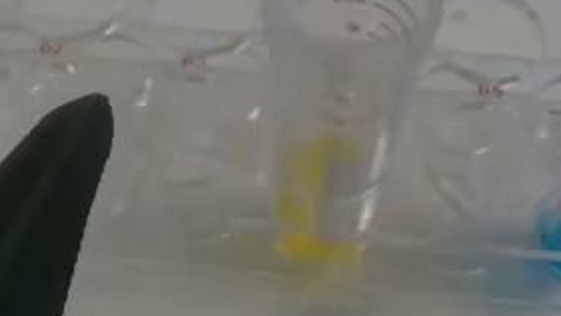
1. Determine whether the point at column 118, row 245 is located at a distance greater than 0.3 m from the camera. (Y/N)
N
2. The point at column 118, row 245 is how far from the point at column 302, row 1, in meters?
0.126 m
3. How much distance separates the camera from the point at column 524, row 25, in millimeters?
255 mm
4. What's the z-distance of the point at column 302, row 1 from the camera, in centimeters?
11.4 cm
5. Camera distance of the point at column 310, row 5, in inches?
4.5 in
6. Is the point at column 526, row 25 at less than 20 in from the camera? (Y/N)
Y
